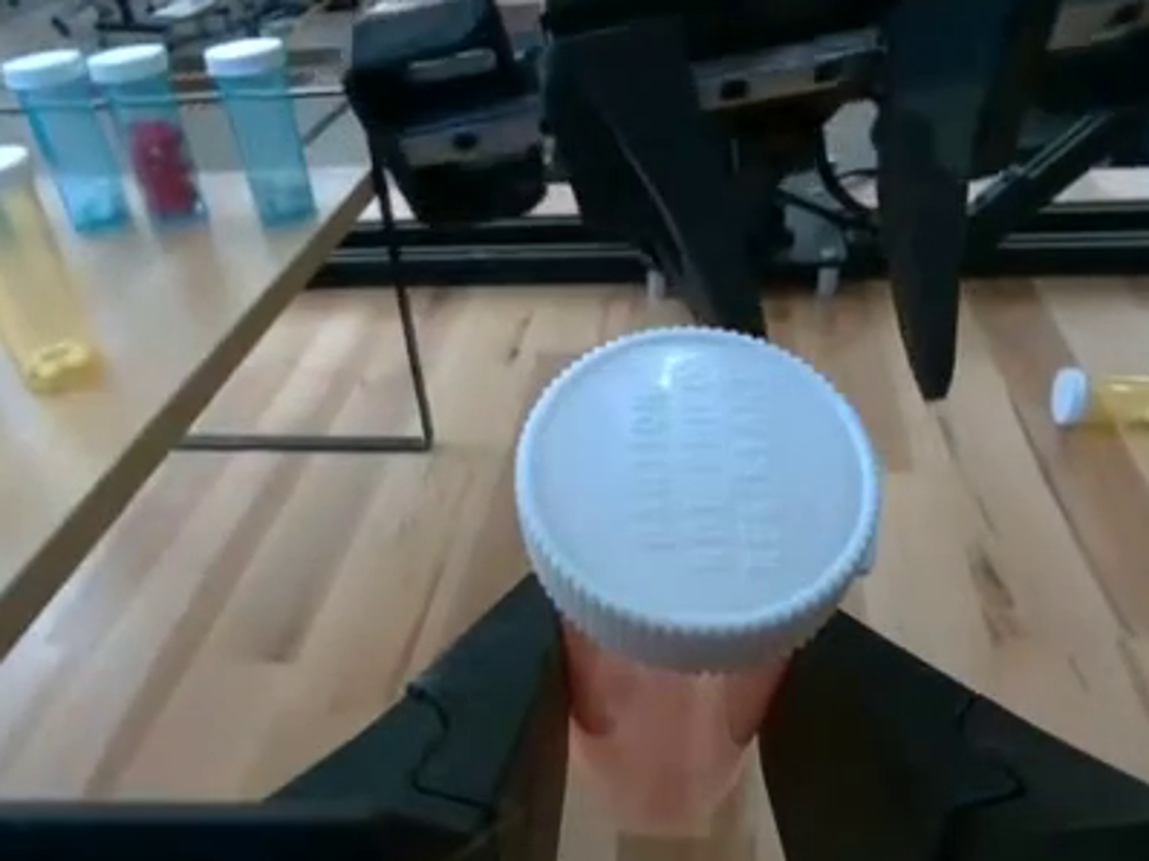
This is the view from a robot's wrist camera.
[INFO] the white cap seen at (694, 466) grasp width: 1.0 inches
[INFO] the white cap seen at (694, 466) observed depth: 2.7 inches
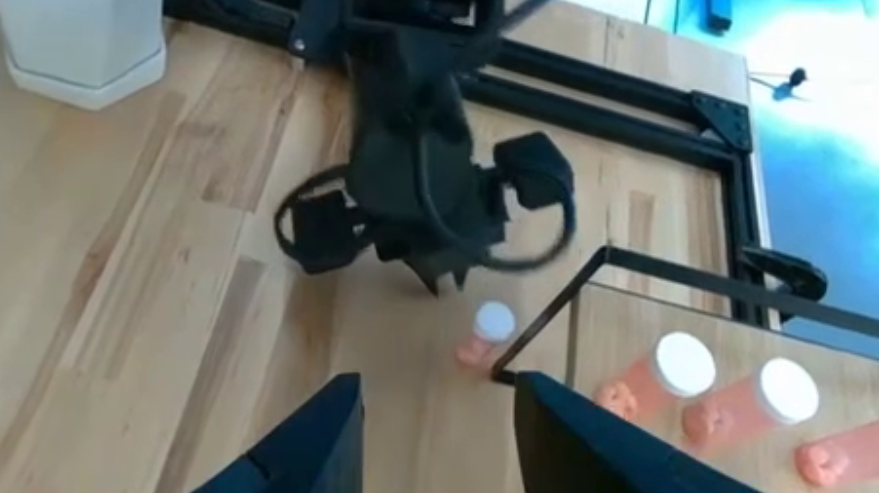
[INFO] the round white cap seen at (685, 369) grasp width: 1.1 inches
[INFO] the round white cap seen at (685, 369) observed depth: 10.3 inches
